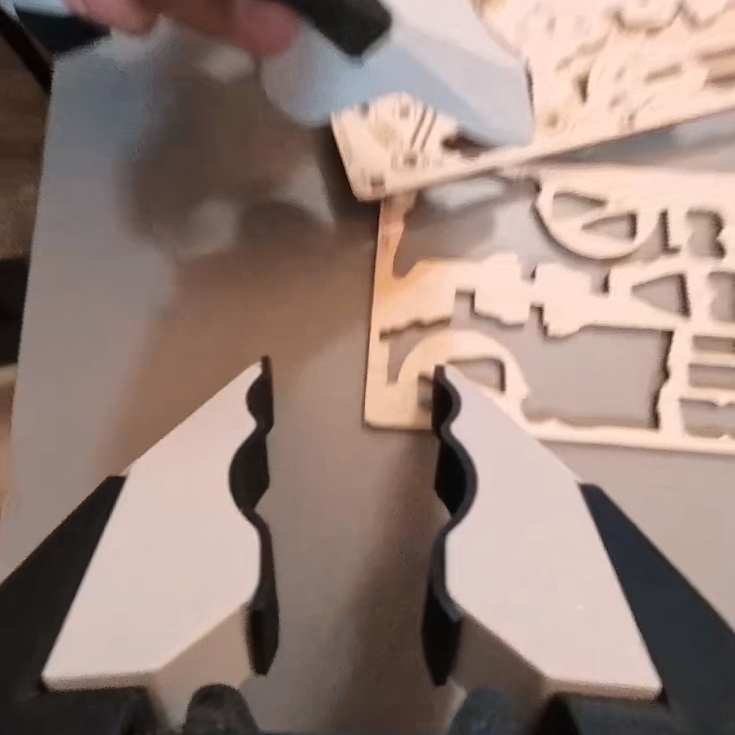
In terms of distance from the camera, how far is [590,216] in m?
0.174

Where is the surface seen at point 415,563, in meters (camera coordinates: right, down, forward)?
(0.014, 0.057, 0.147)

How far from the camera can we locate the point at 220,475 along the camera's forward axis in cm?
9.1

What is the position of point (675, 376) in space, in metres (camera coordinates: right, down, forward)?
(0.089, 0.003, 0.157)

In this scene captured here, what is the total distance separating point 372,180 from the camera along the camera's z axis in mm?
168

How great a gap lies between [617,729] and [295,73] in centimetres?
15.2

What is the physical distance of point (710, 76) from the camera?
0.192 metres

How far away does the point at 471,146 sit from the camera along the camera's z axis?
174 mm

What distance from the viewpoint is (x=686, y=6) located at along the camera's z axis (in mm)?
190

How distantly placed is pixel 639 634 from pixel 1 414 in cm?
28.4

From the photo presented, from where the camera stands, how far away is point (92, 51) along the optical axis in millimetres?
197

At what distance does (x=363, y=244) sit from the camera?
0.176 metres

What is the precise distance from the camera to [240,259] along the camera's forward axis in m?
0.175

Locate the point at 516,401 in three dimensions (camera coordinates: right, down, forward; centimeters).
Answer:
(4.3, 1.1, 15.7)
